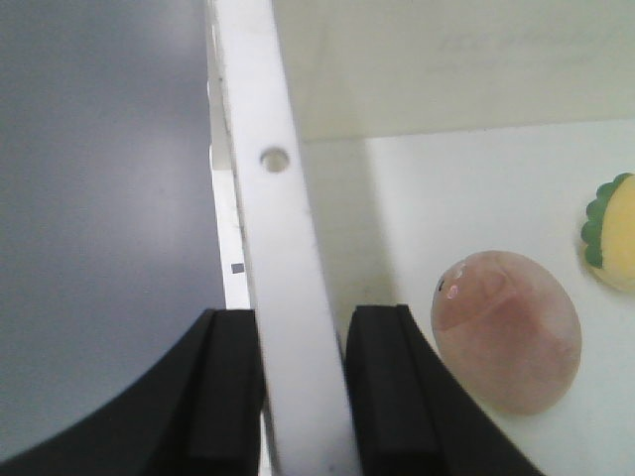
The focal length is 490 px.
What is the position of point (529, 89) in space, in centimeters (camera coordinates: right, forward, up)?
(15.2, 33.5, 8.6)

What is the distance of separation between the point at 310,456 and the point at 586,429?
29.3cm

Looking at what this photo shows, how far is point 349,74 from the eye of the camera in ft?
0.92

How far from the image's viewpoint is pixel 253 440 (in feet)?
0.26

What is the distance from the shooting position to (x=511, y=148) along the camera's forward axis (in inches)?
14.87

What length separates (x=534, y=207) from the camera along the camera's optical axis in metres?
0.36

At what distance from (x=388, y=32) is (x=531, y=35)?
0.299ft

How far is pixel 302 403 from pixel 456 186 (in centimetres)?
30.1

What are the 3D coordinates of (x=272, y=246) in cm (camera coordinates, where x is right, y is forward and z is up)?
(-0.7, 9.5, -0.6)

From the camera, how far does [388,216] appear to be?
345 millimetres

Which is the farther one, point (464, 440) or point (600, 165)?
point (600, 165)

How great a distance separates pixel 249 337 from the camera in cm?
9.6

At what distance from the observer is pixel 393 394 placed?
7.9cm

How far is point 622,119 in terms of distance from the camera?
1.299ft

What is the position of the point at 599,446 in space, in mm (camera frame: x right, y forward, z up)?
(179, 300, -141)

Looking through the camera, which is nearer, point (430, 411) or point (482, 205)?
point (430, 411)

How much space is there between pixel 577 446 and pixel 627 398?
0.150 feet

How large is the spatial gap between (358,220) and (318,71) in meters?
0.11

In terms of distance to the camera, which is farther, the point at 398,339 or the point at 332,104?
the point at 332,104

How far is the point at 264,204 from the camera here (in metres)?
0.10

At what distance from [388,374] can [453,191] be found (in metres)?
0.29
